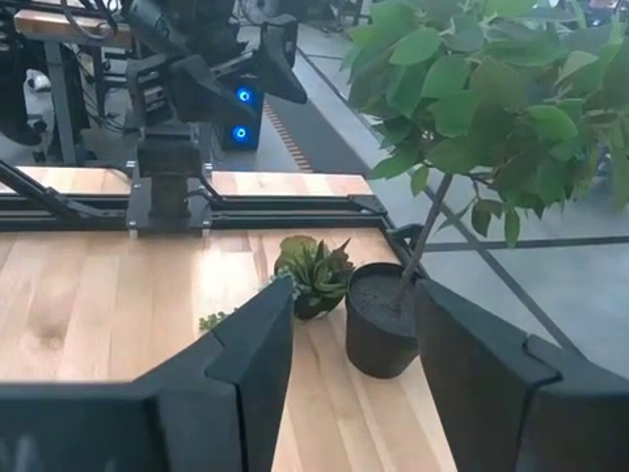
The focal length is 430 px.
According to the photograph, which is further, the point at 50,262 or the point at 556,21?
the point at 50,262

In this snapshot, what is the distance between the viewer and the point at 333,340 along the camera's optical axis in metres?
0.542

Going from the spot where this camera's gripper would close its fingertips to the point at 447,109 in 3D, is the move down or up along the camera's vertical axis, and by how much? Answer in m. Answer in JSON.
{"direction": "up", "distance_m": 0.095}

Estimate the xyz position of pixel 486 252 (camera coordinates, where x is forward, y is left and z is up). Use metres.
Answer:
(2.426, -0.986, -0.094)

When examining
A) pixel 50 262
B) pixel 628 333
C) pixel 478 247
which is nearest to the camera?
pixel 50 262

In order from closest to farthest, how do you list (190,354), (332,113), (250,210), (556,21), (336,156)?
(190,354) → (556,21) → (250,210) → (336,156) → (332,113)

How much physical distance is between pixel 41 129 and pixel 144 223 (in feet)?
6.431

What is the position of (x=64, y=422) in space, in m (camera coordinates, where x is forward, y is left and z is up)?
(0.035, 0.021, -0.015)

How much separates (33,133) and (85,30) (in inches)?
39.16

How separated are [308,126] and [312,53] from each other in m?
1.499

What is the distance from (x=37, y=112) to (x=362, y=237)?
2.130m

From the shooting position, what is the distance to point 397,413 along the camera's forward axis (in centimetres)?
47.7

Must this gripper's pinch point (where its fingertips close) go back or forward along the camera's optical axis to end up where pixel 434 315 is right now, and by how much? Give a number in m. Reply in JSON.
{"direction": "back", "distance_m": 0.021}

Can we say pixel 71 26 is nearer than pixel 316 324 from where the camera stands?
No

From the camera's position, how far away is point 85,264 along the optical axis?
0.564 metres

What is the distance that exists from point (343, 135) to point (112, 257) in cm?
272.7

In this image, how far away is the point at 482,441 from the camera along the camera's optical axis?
7.1 centimetres

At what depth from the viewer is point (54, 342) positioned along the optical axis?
0.464 m

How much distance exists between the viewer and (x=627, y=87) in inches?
9.01

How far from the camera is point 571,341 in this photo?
193.3 cm

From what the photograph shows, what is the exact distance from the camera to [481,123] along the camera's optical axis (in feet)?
0.839

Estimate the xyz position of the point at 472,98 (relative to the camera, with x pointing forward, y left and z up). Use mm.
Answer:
(249, -93, 81)

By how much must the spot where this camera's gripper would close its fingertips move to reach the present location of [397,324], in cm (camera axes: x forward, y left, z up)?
(35.0, -8.0, -7.7)

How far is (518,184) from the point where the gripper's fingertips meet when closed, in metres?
0.212

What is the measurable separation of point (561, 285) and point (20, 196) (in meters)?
2.456

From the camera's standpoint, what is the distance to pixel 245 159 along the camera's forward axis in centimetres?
258.6

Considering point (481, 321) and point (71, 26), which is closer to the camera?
point (481, 321)
